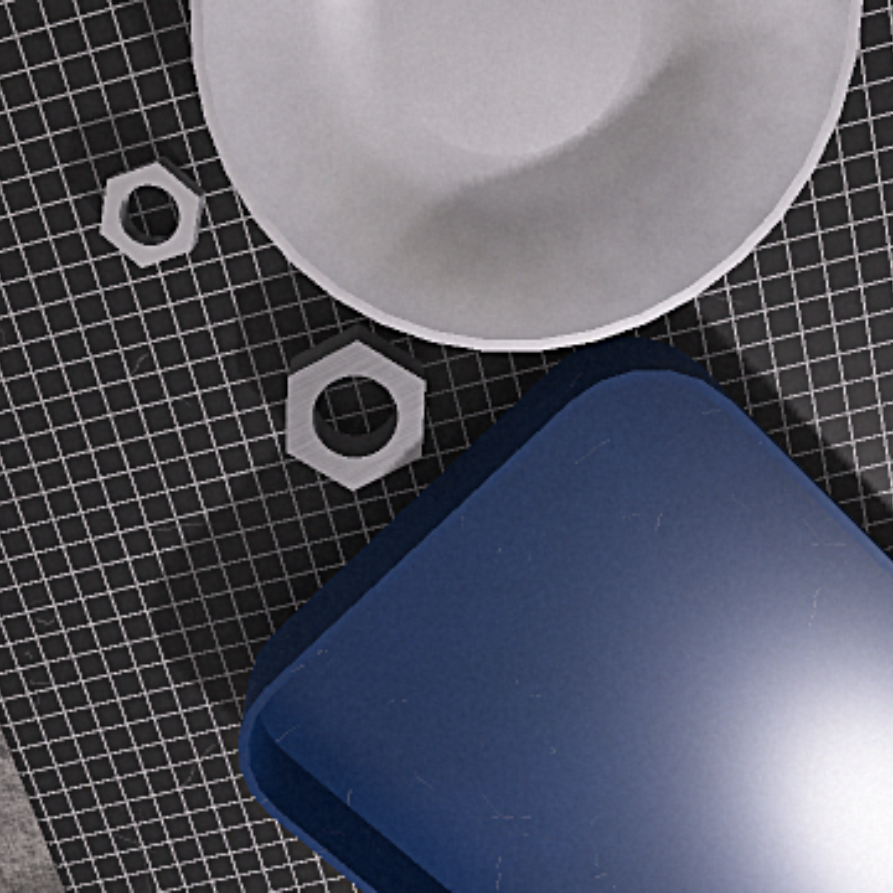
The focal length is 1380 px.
Input: What direction, left or right, puts the gripper in line with the tray seen at (643, 675)?
Output: Right.
Input: What's the horizontal offset of the bowl seen at (519, 150) from the tool tip in this view? Report lengths in cm. Round it.
Output: Right: 4 cm.
Input: lateral offset of the nut seen at (130, 234) from the gripper fingers? Report lengths in cm. Round it.
Output: Left: 6 cm.
Input: Relative to where the hand is now, is the point at (537, 566) left or right?
Output: Right.
Input: Please say distance from gripper finger tip until the nut seen at (336, 445). Report lengths in cm. Round it.
Output: Approximately 29 cm.
